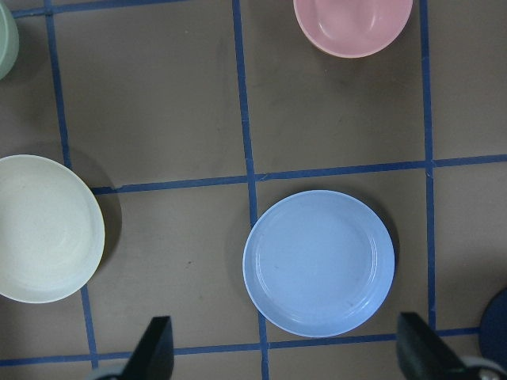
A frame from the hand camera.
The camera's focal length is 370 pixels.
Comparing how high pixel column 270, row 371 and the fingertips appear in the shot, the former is lower.
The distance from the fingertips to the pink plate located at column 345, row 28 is 40.8 centimeters.
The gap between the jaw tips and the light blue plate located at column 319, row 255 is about 34.7 centimeters.
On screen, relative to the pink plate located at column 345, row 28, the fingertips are lower.
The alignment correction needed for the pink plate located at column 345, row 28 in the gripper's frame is 10.0 centimeters right and 22.5 centimeters up.
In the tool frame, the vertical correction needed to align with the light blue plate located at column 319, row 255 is 6.8 centimeters down.
